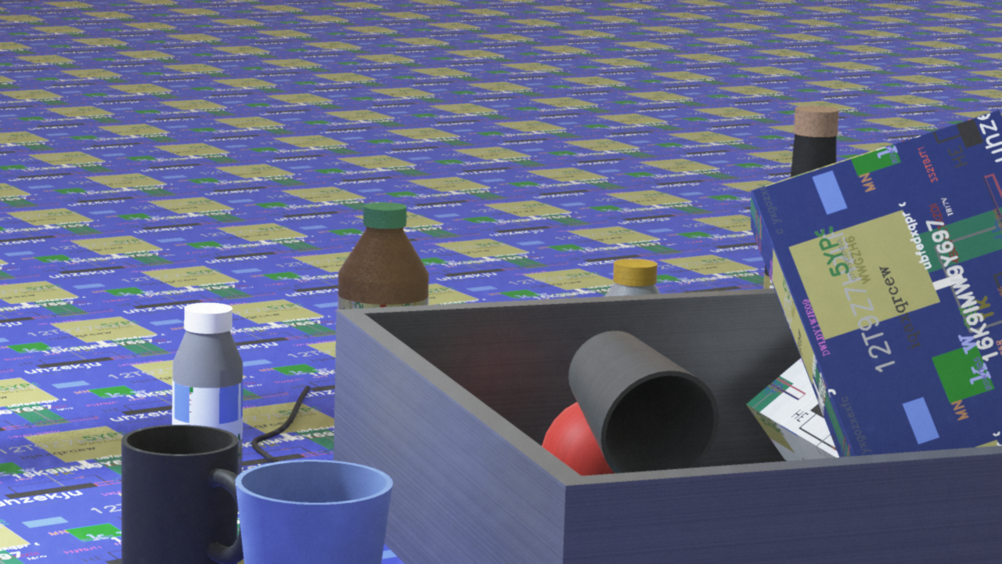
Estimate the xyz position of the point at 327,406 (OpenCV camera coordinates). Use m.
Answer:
(-0.124, 0.089, 1.927)

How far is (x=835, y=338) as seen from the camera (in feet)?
5.046

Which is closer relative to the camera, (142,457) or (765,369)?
(142,457)

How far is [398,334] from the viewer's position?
1697 mm

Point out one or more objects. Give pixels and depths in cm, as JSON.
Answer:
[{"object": "mug", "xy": [180, 496], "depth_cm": 152.0}]

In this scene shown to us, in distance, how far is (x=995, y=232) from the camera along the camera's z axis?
1.554 meters

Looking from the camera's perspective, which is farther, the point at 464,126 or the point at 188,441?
the point at 464,126

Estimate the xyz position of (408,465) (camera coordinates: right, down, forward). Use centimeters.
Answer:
(-5.4, 10.7, 156.8)

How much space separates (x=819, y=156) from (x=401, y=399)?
0.409 metres

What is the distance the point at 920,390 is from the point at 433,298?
2.702ft

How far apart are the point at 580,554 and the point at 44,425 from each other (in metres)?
0.628

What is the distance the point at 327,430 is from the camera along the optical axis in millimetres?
1866

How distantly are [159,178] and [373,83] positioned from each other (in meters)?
0.787

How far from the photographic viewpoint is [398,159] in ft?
9.765

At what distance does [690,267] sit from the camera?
2.448m

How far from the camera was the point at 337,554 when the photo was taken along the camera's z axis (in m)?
1.348

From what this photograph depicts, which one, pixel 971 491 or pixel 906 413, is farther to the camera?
pixel 906 413

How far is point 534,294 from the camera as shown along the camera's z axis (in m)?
2.317
